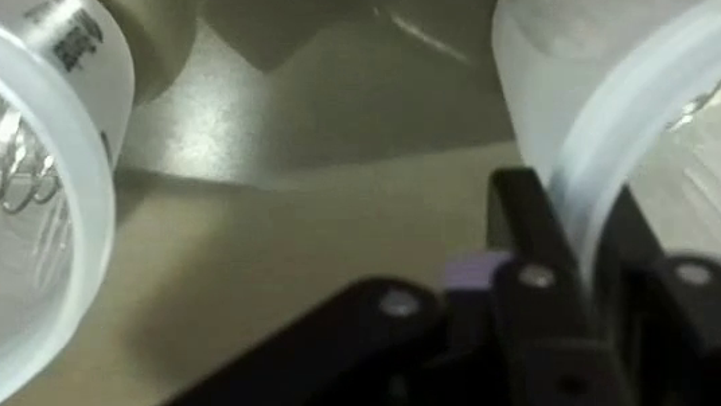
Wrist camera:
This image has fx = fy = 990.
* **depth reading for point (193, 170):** 335 millimeters.
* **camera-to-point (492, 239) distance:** 164 millimeters.
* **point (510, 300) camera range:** 124 millimeters.
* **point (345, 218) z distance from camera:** 348 millimeters.
